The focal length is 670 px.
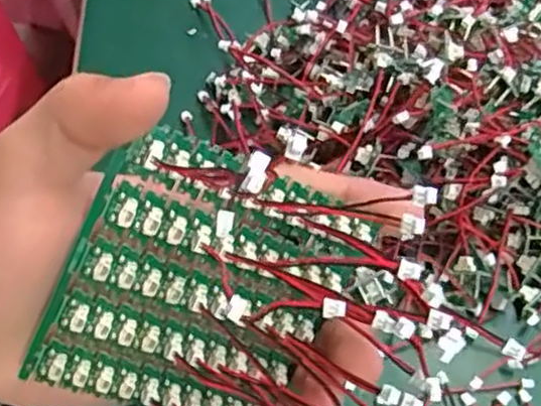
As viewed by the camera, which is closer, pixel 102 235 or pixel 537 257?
pixel 102 235

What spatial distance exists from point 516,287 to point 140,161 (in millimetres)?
167

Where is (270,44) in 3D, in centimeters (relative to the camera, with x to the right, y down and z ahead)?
(0.0, -7.6, 32.8)

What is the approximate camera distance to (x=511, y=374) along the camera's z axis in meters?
0.26

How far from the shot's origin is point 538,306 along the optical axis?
26.8cm

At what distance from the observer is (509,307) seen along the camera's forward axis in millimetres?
269

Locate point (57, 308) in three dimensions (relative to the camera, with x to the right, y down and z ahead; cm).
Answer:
(-6.2, 3.1, 19.1)

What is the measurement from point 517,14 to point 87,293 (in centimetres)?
22.0

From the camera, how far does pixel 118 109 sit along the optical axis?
0.530 feet

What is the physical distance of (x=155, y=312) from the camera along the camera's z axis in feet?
0.65

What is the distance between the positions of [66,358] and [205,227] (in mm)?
58

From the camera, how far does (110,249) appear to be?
18.8 cm

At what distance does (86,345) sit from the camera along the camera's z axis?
0.20 meters

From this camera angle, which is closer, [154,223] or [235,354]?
[154,223]

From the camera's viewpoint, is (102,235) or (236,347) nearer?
(102,235)

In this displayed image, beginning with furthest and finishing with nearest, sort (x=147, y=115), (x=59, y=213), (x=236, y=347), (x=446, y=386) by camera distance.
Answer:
(x=446, y=386) > (x=236, y=347) > (x=59, y=213) > (x=147, y=115)

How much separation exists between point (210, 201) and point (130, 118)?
3.8cm

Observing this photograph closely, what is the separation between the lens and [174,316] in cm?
20.2

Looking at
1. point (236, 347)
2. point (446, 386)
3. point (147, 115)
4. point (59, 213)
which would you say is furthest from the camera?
point (446, 386)

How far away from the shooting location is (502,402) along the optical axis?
0.824 ft

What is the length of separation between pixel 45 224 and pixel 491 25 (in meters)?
0.20

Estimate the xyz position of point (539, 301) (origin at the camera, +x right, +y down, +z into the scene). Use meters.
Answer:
(0.105, 0.039, 0.269)

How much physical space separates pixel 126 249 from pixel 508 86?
0.544 feet
